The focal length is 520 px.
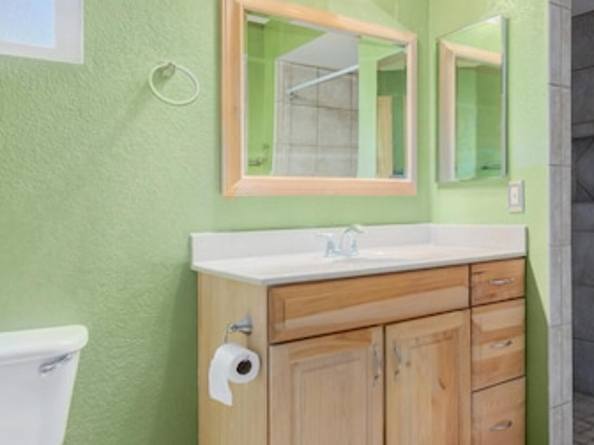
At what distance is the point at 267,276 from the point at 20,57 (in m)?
0.97

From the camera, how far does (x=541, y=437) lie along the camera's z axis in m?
1.90

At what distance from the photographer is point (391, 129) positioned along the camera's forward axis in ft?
7.56

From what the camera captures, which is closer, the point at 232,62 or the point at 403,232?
the point at 232,62

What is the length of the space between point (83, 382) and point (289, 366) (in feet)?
2.26

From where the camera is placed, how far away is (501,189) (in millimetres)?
2059

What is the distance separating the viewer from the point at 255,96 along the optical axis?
199 centimetres

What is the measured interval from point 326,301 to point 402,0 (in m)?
1.52

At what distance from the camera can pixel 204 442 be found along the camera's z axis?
6.09ft

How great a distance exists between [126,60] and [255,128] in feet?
1.53

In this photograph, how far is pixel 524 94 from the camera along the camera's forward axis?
6.40 ft

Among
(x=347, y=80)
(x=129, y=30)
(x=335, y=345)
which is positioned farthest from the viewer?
(x=347, y=80)

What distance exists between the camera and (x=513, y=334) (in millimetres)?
1924

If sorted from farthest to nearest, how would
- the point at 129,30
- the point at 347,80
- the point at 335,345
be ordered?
1. the point at 347,80
2. the point at 129,30
3. the point at 335,345

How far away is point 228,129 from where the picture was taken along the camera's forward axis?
192 centimetres

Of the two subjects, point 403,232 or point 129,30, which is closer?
point 129,30

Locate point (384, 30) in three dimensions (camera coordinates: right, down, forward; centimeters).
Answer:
(39, -84, 224)

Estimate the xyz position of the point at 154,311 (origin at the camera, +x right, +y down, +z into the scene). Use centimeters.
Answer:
(-45, 29, 184)

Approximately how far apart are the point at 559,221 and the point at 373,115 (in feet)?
2.95

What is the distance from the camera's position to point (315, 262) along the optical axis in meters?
1.83

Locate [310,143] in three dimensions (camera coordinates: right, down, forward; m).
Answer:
(0.06, -0.32, 2.12)

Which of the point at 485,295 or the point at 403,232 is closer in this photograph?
the point at 485,295

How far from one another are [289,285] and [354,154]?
0.93 m
